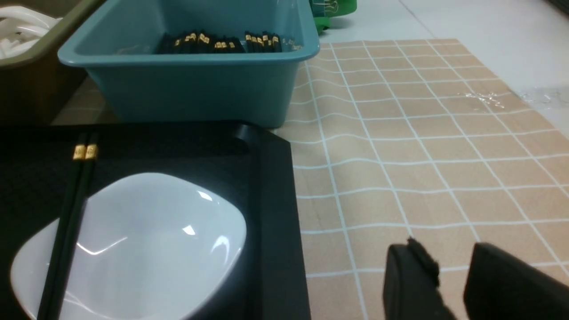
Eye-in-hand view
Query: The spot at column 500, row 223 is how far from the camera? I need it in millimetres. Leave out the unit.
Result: 312
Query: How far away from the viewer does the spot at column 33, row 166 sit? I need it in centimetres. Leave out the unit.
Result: 36
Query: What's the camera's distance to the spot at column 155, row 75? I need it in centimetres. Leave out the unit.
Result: 35
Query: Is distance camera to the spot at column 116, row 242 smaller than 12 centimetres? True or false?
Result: false
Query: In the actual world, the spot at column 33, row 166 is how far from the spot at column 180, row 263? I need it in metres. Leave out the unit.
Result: 0.20
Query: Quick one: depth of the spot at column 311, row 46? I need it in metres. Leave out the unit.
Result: 0.35
